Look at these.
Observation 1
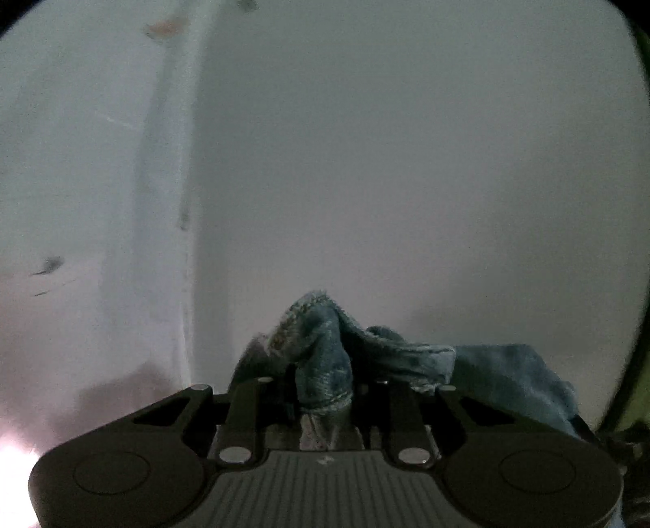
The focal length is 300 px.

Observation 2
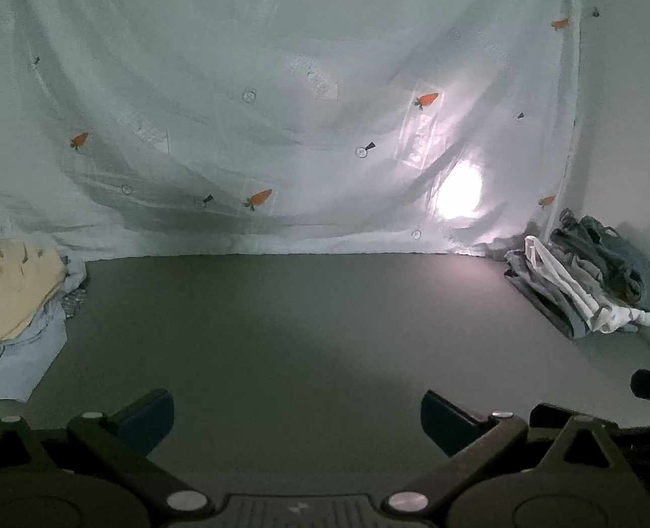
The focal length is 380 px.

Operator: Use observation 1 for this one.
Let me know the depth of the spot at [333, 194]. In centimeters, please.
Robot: 35.5 cm
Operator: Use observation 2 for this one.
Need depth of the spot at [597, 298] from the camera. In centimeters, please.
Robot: 67.2 cm
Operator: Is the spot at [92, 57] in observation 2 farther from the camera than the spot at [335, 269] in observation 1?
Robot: Yes
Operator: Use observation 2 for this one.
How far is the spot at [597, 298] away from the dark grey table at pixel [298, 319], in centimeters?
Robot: 65.5 cm
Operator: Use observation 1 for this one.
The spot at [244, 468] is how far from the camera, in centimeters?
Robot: 5.6 cm
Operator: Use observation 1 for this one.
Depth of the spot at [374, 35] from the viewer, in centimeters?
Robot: 27.5 cm
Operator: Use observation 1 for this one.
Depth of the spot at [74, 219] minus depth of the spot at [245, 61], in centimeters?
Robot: -7.8 cm
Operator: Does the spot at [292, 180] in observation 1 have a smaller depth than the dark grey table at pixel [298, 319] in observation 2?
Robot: Yes
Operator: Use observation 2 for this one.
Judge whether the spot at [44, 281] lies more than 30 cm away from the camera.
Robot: Yes
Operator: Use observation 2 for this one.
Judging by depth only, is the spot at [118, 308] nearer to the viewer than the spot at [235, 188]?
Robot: Yes
